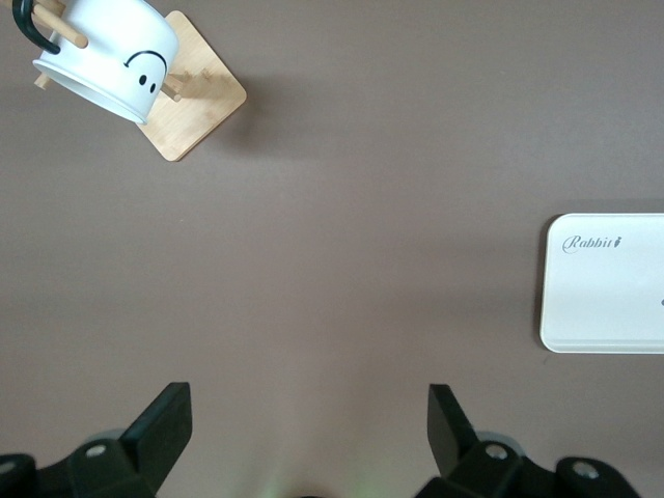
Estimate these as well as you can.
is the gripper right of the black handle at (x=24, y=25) Yes.
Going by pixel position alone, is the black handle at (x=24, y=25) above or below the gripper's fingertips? Above.
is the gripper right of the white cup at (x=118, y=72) Yes.
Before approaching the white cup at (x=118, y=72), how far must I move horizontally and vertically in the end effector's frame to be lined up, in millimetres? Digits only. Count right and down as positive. (-163, -193)
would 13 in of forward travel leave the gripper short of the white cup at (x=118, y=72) No.
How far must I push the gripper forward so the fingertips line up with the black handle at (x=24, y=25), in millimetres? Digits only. 150
